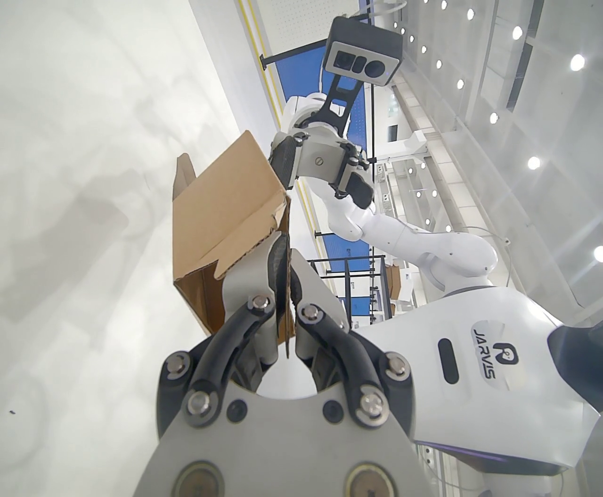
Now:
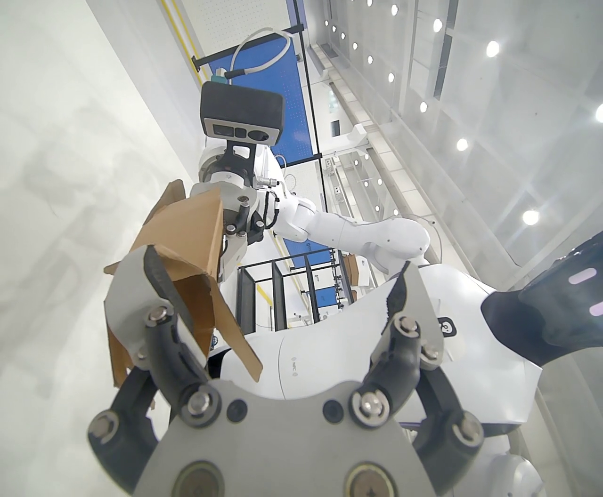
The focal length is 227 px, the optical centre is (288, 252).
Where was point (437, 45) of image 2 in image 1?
[515, 54]
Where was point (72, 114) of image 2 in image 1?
[166, 99]
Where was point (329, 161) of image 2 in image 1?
[381, 167]
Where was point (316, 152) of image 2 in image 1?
[371, 156]
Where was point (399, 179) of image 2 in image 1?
[457, 192]
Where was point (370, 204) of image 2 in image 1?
[420, 216]
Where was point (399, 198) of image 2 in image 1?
[454, 213]
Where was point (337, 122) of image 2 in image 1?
[395, 127]
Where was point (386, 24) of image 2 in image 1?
[460, 28]
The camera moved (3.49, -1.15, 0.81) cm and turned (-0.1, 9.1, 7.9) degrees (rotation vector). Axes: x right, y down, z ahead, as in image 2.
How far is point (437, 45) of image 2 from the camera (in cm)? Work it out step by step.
Match in image 1: (515, 54)
Lens distortion: too large to triangulate
Depth ≈ 342.8 cm
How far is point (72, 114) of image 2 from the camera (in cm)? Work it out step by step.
Match in image 1: (166, 99)
Lens distortion: too large to triangulate
Depth ≈ 29.1 cm
